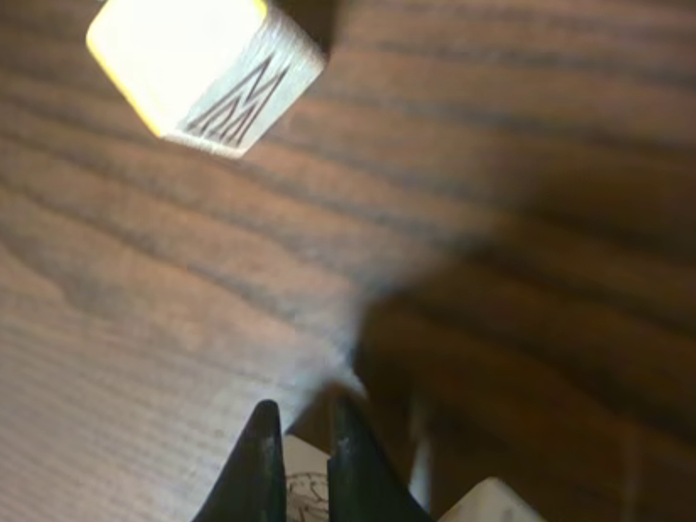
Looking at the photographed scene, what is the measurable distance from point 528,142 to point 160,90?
0.07 m

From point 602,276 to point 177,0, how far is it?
0.09 m

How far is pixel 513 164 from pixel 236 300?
0.07m

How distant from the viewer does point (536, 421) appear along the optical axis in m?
0.11

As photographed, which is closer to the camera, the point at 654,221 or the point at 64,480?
the point at 654,221

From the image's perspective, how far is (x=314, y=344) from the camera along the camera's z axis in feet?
0.40

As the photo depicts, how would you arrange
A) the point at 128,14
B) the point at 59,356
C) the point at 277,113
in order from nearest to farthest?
the point at 128,14 → the point at 277,113 → the point at 59,356

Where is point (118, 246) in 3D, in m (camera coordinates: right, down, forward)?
(-0.060, -0.004, 0.138)

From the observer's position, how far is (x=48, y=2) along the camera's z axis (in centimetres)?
14.4

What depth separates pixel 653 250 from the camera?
0.10m

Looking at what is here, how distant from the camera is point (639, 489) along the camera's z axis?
0.10 m

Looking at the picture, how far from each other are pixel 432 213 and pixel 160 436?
0.284 ft

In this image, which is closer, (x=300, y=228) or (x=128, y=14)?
(x=128, y=14)

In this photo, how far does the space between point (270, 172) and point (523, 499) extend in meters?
0.08

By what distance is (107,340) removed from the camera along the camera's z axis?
0.14 meters

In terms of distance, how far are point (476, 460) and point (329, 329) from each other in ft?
0.13

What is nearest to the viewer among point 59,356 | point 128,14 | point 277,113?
point 128,14

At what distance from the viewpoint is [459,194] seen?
0.11m

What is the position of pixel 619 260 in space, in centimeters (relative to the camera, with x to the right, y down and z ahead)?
(4.8, 0.0, 10.4)

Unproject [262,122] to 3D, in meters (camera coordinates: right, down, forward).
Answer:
(-0.019, -0.031, 0.119)

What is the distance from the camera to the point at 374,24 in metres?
0.12

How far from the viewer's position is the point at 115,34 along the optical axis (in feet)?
0.33

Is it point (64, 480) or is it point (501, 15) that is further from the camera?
point (64, 480)
